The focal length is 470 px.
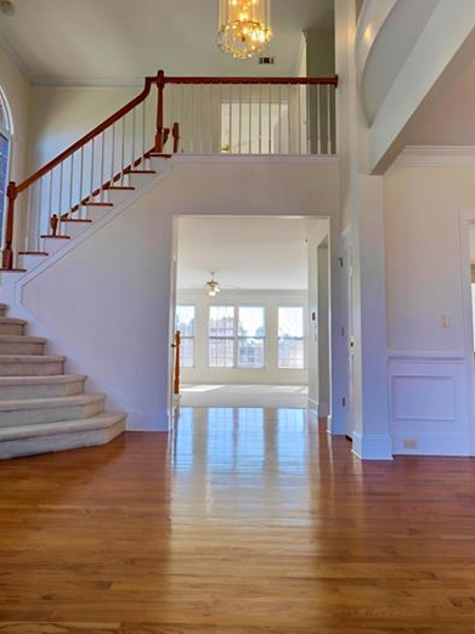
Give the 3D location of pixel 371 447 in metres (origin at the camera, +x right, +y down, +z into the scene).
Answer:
(1.08, 1.06, 3.79)

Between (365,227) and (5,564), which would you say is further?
(365,227)

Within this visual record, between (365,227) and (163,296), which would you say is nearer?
(365,227)

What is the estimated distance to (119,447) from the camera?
4122mm

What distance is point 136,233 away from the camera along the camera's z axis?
5144 millimetres

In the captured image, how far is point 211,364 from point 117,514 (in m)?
11.2

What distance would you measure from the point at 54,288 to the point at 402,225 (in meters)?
3.66

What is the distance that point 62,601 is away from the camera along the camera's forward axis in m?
1.53

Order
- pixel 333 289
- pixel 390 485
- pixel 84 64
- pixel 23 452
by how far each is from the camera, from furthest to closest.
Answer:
pixel 84 64 → pixel 333 289 → pixel 23 452 → pixel 390 485

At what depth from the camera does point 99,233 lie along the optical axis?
16.9 ft

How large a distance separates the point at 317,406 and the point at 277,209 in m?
2.78

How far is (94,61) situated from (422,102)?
19.8 ft

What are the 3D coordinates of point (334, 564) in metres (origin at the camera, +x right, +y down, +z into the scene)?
(0.39, 0.98, 1.85)

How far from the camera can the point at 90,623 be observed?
1405 mm

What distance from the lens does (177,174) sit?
5190 millimetres

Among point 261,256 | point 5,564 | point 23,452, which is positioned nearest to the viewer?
point 5,564

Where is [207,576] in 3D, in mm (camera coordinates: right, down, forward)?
(-114, 970, 1738)

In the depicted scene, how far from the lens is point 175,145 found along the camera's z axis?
5.28 m

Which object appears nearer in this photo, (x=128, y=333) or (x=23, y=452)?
(x=23, y=452)

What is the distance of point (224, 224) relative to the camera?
20.2 feet

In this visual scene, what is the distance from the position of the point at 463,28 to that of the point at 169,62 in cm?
598

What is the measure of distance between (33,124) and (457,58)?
6.95 metres

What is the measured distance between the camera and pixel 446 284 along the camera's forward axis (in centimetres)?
416
